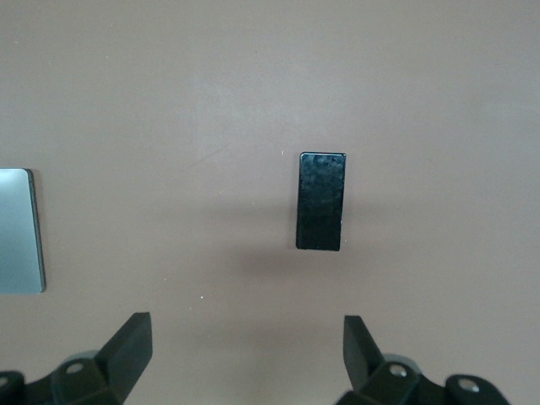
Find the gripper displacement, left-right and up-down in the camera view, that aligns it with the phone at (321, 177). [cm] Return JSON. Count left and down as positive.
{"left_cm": -9.3, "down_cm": -6.0}
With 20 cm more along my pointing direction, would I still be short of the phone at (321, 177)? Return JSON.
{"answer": true}
